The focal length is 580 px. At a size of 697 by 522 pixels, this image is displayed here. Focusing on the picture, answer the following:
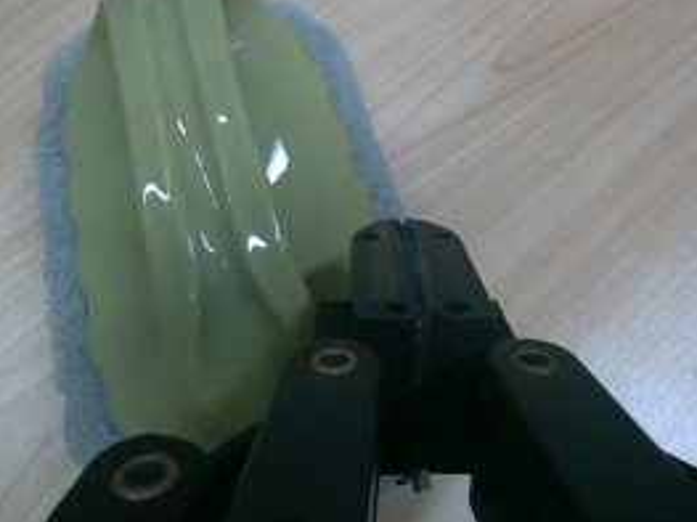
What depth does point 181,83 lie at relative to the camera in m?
0.103

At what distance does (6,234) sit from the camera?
0.149 metres

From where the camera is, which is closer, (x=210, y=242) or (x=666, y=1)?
(x=210, y=242)

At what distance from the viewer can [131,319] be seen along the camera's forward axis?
0.104 meters

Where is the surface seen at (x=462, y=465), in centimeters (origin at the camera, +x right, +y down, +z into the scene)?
(1.7, 3.0, 8.5)

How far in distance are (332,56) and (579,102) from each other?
7.5 cm

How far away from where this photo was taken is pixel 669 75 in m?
0.175

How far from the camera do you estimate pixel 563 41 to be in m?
0.179

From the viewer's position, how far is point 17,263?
5.77 inches

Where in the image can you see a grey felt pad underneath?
(62,200)

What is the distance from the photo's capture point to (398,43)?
17.7cm

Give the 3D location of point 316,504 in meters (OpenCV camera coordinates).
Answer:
(-0.003, 0.022, 0.052)

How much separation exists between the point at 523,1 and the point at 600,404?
0.521ft

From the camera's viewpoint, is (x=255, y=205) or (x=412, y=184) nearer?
(x=255, y=205)

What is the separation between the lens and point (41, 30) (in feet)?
0.575

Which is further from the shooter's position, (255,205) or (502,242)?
(502,242)

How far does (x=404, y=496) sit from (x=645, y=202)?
0.336 feet

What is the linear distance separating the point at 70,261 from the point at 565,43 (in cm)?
15.8
